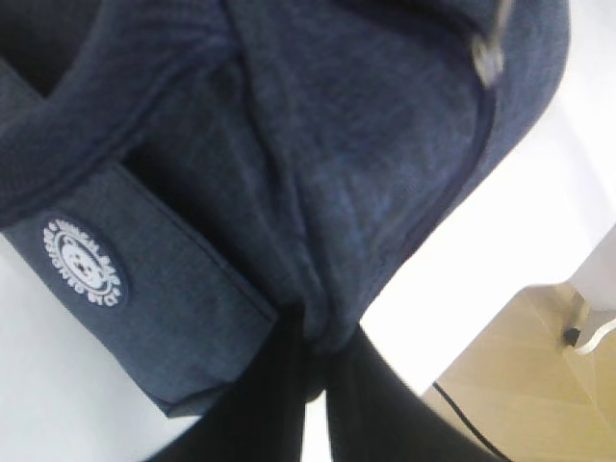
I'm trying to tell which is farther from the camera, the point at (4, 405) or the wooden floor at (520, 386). I think the wooden floor at (520, 386).
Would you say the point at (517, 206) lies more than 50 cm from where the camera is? nope
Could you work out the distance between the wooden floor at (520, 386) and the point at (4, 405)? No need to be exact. ~133 cm
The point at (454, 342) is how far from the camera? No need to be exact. I'd say 33 cm.
